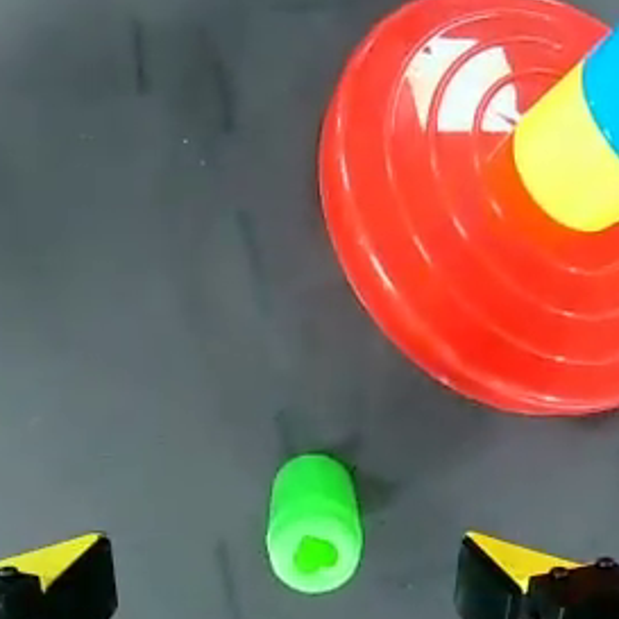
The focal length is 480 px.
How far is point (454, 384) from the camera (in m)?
0.15
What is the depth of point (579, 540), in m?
0.16
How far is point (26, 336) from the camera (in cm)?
16.4
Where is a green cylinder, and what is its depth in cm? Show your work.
Pixel: (316, 531)
Endpoints: (268, 523), (359, 523)
Size in the image = 359 - 268 = 91 px
Physical size ~ 2.2 cm
Depth = focal length * physical size / size in the image = 480 * 2.2 / 91 = 11.6 cm
